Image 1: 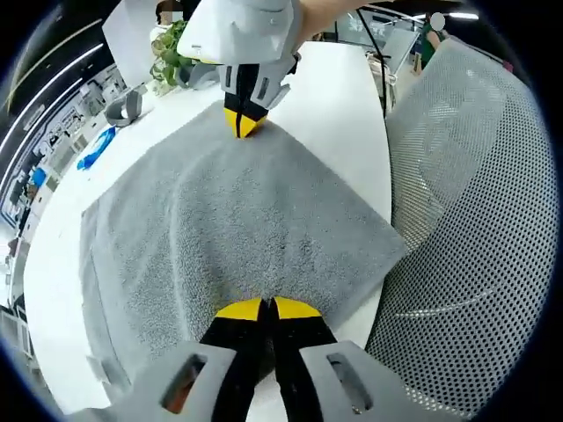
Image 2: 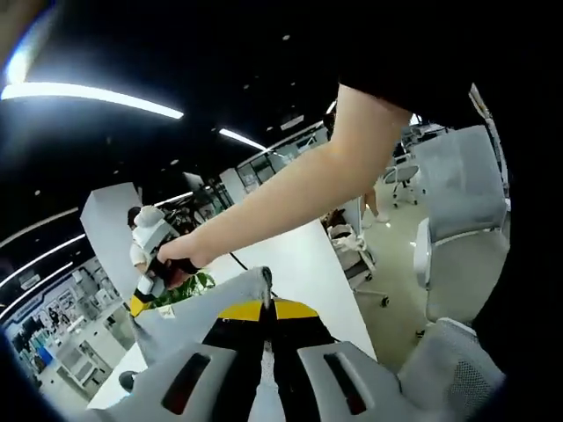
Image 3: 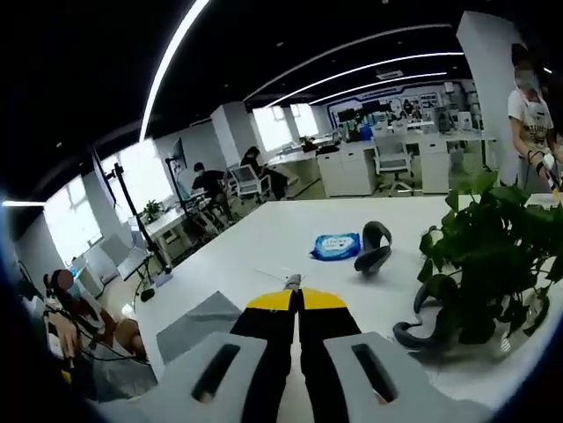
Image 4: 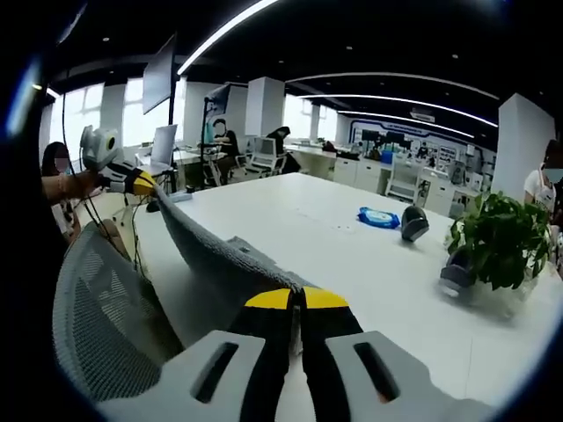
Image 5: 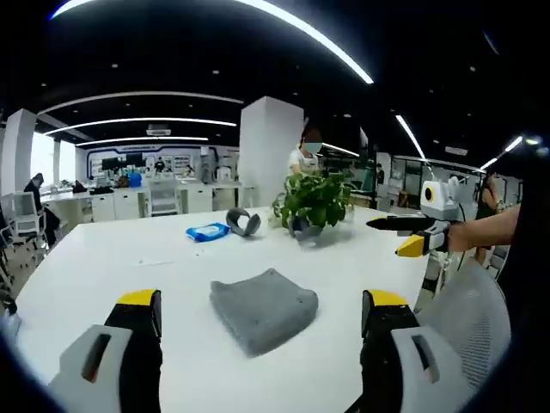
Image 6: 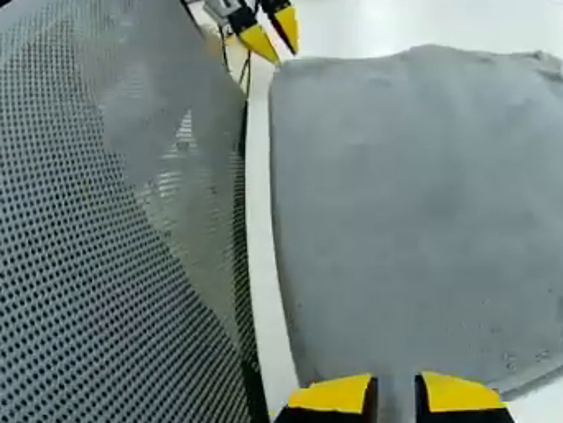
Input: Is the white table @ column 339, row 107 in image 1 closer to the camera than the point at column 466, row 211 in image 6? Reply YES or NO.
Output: NO
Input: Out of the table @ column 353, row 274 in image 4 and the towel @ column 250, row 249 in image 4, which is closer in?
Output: The table
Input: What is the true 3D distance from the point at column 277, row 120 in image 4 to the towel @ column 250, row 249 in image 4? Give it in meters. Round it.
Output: ~4.68 m
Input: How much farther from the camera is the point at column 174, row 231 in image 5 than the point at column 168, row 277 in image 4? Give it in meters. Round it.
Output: 0.42 m
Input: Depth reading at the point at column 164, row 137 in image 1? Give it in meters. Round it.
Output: ~0.28 m
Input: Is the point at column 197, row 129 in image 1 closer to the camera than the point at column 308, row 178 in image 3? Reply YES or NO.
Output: YES
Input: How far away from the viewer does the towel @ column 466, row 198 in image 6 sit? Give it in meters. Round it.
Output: ~0.21 m
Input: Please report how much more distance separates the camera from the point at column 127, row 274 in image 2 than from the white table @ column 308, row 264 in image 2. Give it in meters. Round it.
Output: ~1.48 m
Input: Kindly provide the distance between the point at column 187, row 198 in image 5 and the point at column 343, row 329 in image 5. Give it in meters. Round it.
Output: ~2.78 m
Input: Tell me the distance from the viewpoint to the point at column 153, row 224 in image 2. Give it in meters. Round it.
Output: ~0.26 m
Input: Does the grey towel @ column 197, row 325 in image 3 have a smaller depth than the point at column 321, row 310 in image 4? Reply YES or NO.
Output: NO
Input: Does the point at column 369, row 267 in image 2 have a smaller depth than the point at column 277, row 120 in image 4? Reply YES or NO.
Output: YES
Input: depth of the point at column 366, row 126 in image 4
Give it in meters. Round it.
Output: ~5.86 m
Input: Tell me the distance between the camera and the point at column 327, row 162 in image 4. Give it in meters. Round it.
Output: ~3.60 m
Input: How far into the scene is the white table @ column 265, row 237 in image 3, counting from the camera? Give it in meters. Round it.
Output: ~0.92 m
